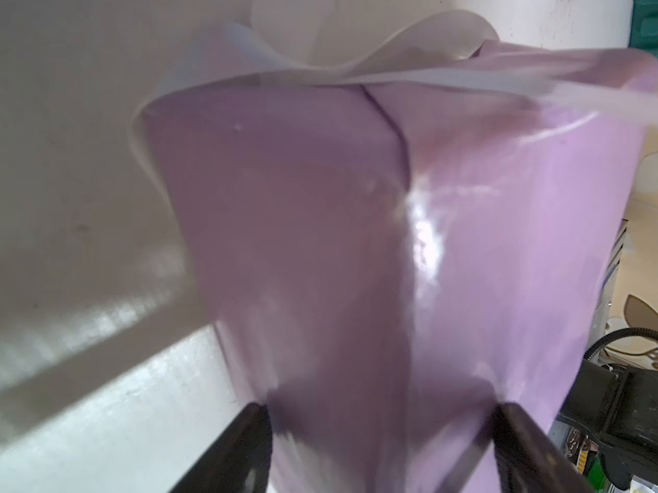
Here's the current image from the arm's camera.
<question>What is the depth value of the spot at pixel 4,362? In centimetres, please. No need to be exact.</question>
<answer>10</answer>
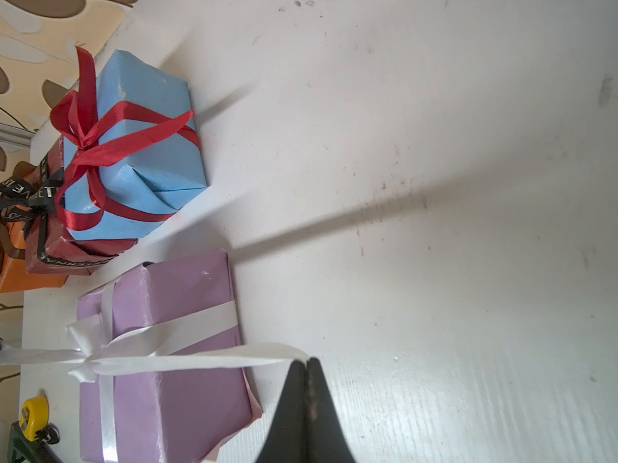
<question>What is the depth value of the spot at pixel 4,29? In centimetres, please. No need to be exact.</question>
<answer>41</answer>
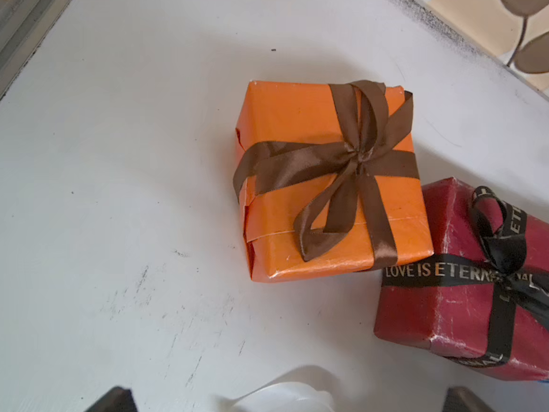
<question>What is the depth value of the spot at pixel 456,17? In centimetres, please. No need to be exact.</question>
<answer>43</answer>
